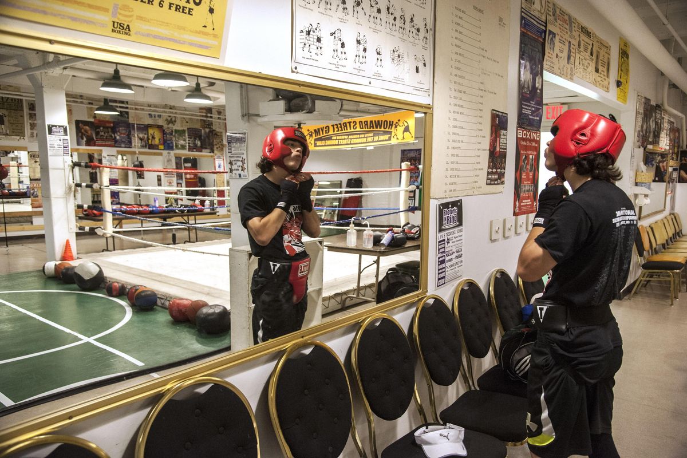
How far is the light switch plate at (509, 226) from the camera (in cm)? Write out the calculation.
Edge pixels: (509, 217), (508, 238)
Real size: about 16.4 cm
Size in the image = sqrt((509 - 508)^2 + (238 - 217)^2) = 21 px
Focal length: about 420 px
Distance = focal length * real size / size in the image = 420 * 16.4 / 21 = 328.0 cm
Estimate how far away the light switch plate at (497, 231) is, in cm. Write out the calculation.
Edge pixels: (496, 219), (495, 241)
Real size: about 16.3 cm
Size in the image = sqrt((496 - 495)^2 + (241 - 219)^2) = 22 px
Distance = focal length * real size / size in the image = 420 * 16.3 / 22 = 311.2 cm
